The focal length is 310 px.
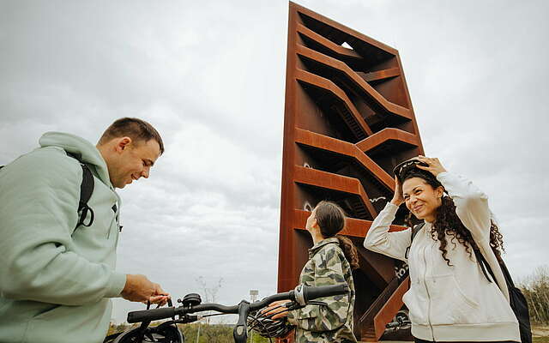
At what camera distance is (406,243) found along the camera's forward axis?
306cm

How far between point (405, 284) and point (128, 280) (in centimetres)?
1160

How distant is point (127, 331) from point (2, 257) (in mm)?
817

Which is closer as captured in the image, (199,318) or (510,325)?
(199,318)

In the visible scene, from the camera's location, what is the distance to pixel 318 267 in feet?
8.83

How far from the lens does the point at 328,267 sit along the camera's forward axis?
2.65 metres

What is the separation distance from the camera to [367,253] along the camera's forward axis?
443 inches

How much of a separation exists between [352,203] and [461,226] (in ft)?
32.3

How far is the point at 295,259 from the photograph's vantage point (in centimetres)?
944

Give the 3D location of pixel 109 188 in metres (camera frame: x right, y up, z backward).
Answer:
(-0.92, -0.09, -1.71)

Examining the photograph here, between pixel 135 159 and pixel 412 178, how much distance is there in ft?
7.43

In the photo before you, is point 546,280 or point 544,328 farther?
point 546,280

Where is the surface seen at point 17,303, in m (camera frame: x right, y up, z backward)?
(-1.05, -0.54, -1.25)

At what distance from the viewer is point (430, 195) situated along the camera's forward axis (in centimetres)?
264

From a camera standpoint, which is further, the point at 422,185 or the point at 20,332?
the point at 422,185

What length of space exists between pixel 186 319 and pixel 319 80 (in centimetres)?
1223

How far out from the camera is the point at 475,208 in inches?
88.3

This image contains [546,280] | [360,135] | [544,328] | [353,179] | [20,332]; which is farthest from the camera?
[546,280]

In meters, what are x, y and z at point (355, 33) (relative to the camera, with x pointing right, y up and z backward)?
(4.28, 7.28, -16.25)

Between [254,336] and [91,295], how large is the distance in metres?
12.1

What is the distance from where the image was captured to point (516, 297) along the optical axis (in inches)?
86.9

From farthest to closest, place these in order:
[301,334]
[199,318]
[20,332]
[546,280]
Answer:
1. [546,280]
2. [301,334]
3. [199,318]
4. [20,332]

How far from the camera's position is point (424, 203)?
8.63 feet
